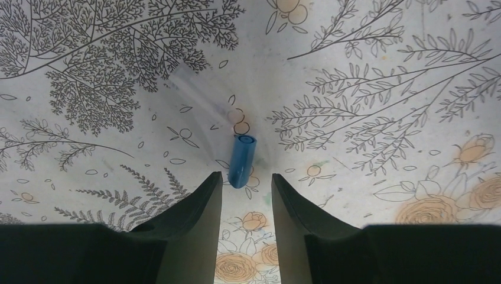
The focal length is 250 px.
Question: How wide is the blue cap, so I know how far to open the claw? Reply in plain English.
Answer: Close to 1.2 centimeters.

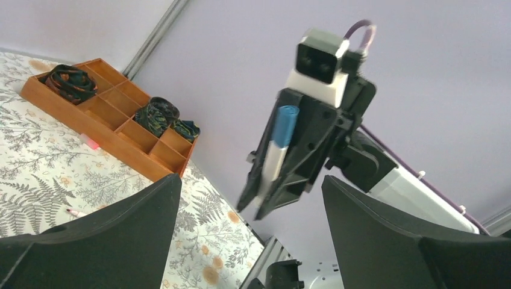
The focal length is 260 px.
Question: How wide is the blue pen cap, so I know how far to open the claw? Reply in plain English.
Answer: Close to 1.5 centimeters.

